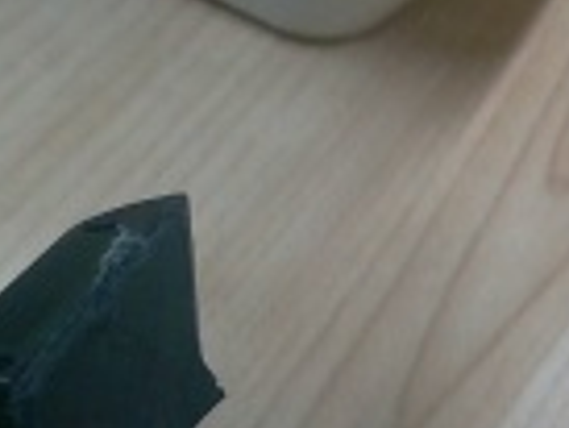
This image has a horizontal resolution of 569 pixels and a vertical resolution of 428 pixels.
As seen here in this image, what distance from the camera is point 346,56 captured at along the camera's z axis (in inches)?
6.56

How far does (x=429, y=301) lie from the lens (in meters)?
0.139

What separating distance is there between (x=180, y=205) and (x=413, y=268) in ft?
0.166

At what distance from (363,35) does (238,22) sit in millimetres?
23

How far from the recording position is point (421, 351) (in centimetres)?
13.4

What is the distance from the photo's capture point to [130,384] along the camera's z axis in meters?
0.089

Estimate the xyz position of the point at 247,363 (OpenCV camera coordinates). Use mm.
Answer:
(-5, 22, 136)

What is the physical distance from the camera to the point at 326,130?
158mm

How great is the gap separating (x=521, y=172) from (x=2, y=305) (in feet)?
0.308

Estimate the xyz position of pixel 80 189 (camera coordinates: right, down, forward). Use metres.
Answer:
(-0.032, -0.004, 0.156)

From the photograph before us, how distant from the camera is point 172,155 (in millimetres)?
158

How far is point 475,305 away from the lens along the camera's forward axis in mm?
138

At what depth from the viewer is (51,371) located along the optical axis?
7.4cm

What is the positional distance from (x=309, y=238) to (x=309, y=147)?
1.8cm

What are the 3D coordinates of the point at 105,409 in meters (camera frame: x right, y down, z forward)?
(-0.015, 0.017, 0.084)

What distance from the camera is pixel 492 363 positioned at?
0.433 feet
